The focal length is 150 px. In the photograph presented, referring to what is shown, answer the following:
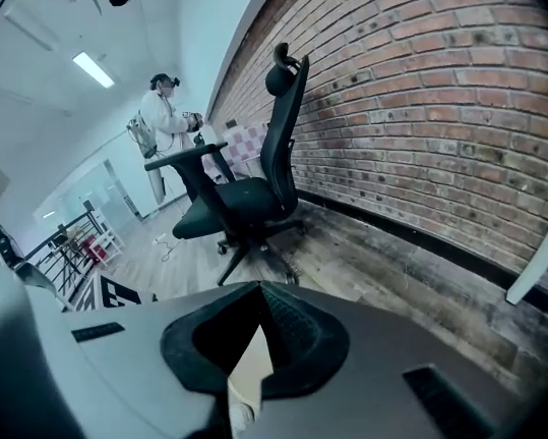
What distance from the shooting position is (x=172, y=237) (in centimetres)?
168.3

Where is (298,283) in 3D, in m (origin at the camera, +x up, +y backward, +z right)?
(-0.317, -0.739, 0.123)

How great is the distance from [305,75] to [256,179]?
64.4 centimetres

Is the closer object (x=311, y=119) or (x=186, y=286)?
(x=311, y=119)

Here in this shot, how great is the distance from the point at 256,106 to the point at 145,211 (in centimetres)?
349.9

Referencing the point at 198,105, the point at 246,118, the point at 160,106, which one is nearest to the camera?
the point at 160,106

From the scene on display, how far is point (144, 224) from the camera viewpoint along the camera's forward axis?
104.68 inches

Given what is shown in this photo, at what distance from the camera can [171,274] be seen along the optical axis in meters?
1.102

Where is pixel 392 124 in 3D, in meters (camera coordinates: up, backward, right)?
(0.358, -0.463, 0.479)

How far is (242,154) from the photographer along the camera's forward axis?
1.105 metres

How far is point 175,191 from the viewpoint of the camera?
313.1 centimetres

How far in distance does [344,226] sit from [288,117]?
0.730 metres

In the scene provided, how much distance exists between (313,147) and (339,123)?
0.264 m

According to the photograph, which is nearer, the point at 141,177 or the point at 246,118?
the point at 246,118

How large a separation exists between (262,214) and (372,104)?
2.164ft

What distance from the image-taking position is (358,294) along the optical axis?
1.932ft

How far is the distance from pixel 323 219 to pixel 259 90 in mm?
1123

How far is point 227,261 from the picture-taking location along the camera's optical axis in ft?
3.444

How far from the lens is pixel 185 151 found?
377mm

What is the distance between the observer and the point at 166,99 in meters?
0.920

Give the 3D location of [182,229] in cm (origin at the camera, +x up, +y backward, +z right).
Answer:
(-4.8, -57.2, -37.6)

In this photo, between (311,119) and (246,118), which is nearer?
(311,119)

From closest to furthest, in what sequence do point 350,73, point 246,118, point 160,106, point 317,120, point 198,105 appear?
point 350,73 → point 317,120 → point 160,106 → point 246,118 → point 198,105
